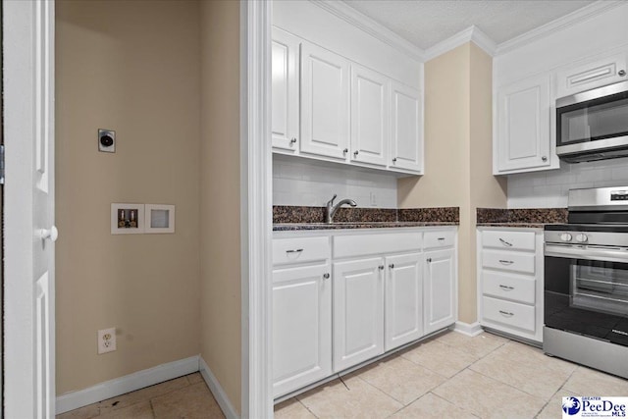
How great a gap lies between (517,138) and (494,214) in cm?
67

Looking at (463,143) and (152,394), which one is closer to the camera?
(152,394)

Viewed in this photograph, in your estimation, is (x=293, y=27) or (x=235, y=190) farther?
(x=293, y=27)

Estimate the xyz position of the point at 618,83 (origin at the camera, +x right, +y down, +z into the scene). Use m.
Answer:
(2.05, -0.85, 2.06)

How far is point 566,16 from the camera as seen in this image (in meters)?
2.33

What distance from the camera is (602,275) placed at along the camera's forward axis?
1.90 m

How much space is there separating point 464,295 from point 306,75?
2.11 m

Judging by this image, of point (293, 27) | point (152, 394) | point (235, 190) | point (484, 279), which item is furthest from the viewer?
point (484, 279)

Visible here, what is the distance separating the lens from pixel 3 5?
1.91ft

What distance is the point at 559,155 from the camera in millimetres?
2320

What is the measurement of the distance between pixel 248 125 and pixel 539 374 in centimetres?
219

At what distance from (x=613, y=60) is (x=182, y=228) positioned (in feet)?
10.3

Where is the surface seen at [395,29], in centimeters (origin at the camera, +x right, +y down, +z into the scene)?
(68, -148, 253)

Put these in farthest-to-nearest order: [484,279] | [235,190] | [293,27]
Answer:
1. [484,279]
2. [293,27]
3. [235,190]

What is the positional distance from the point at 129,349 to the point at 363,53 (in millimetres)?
2546

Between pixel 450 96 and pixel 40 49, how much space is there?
108 inches

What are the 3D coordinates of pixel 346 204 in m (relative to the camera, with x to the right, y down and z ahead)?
(0.27, -0.04, 2.55)

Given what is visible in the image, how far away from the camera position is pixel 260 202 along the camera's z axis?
1252 mm

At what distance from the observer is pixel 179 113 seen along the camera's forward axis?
1.85m

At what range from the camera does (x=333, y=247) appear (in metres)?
1.70

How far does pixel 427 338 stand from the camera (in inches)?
93.3

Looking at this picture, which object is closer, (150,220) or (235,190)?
(235,190)

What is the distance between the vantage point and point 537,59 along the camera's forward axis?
2535mm
